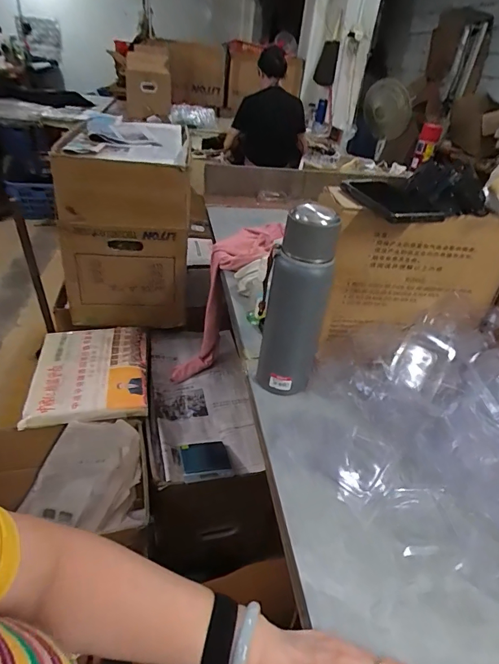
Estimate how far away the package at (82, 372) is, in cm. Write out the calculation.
Endpoints: (22, 409), (147, 409)
True size ≈ 33.2 cm
Apparent size = 147 - 22 = 125 px
Focal length ≈ 400 px
Depth = focal length × true size / apparent size = 400 × 33.2 / 125 = 106.2 cm
